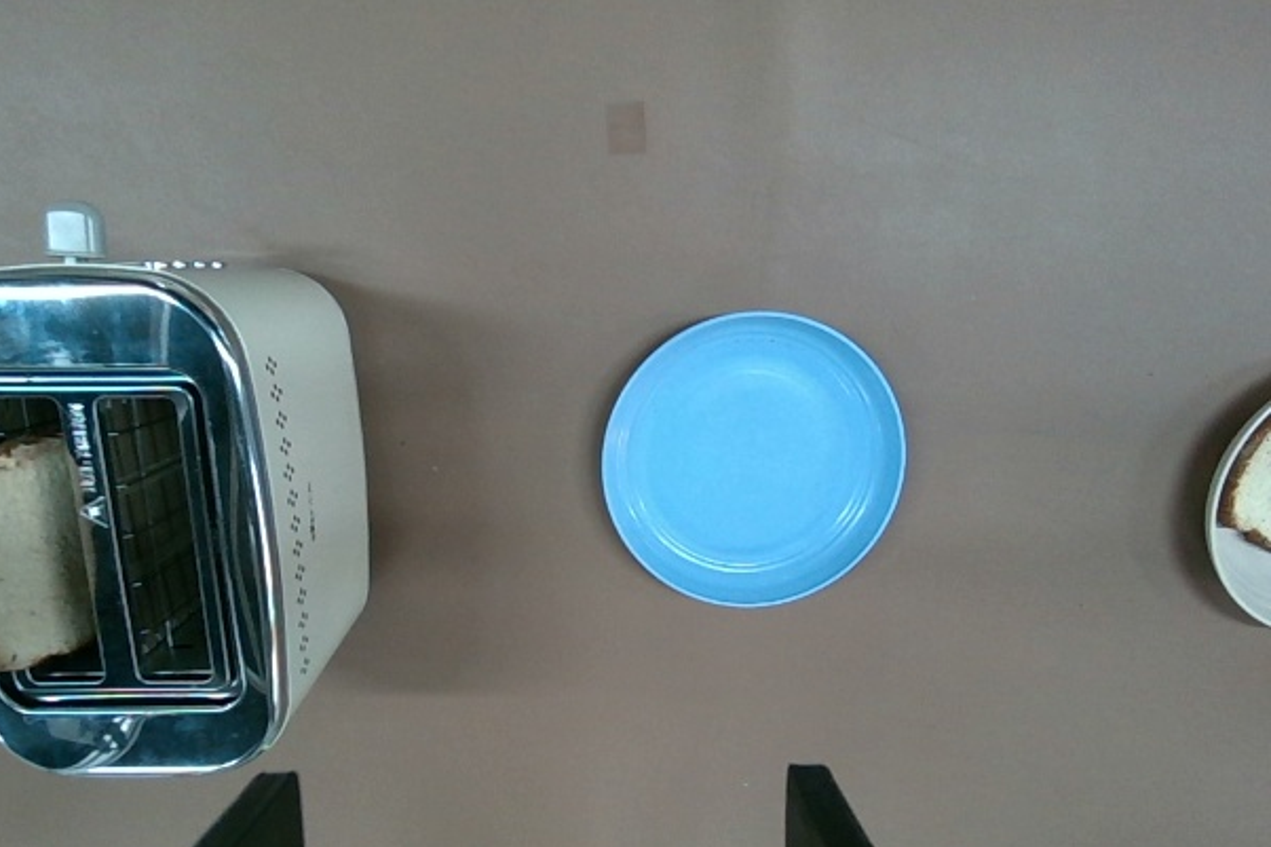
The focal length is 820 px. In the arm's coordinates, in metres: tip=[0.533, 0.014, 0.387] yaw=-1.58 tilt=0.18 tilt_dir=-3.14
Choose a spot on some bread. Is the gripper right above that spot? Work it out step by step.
Bread: pixel (7, 594)
Where the gripper would land: (585, 413)
Gap right in the image ≈ -0.251 m
Gap up in the image ≈ -0.035 m
Image right, in the arm's axes = (cos(yaw), sin(yaw)) = (cos(-1.58), sin(-1.58)) = (-0.009, -1.000)
Image up, in the arm's axes = (-sin(yaw), cos(yaw)) = (1.000, -0.009)
Move = gap right × image right + gap up × image up = -0.251 × (-0.009, -1.000) + (-0.035) × (1.000, -0.009) = (-0.033, 0.251) m
New position = tip + move = (0.533, 0.014) + (-0.033, 0.251) = (0.500, 0.265) m
Length of the move = √((-0.033)² + 0.251²) = 0.253 m
Lined up (within 0.02 m)? 0.253 ≥ 0.02, so no
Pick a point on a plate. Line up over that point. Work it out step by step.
Plate: pixel (752, 459)
Where the gripper would land: (585, 413)
Gap right in the image ≈ 0.111 m
Gap up in the image ≈ -0.032 m
Image right, in the arm's axes = (cos(yaw), sin(yaw)) = (cos(-1.58), sin(-1.58)) = (-0.009, -1.000)
Image up, in the arm's axes = (-sin(yaw), cos(yaw)) = (1.000, -0.009)
Move = gap right × image right + gap up × image up = 0.111 × (-0.009, -1.000) + (-0.032) × (1.000, -0.009) = (-0.033, -0.111) m
New position = tip + move = (0.533, 0.014) + (-0.033, -0.111) = (0.500, -0.097) m
Length of the move = √((-0.033)² + (-0.111)²) = 0.116 m
Lined up already (within 0.02 m)? 0.116 ≥ 0.02, so no
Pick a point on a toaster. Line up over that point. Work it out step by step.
Toaster: pixel (195, 383)
Where the gripper would land: (585, 413)
Gap right in the image ≈ -0.166 m
Gap up in the image ≈ 0.052 m
Image right, in the arm's axes = (cos(yaw), sin(yaw)) = (cos(-1.58), sin(-1.58)) = (-0.009, -1.000)
Image up, in the arm's axes = (-sin(yaw), cos(yaw)) = (1.000, -0.009)
Move = gap right × image right + gap up × image up = -0.166 × (-0.009, -1.000) + 0.052 × (1.000, -0.009) = (0.053, 0.166) m
New position = tip + move = (0.533, 0.014) + (0.053, 0.166) = (0.586, 0.180) m
Length of the move = √(0.053² + 0.166²) = 0.174 m
Lined up already (within 0.02 m)? 0.174 ≥ 0.02, so no
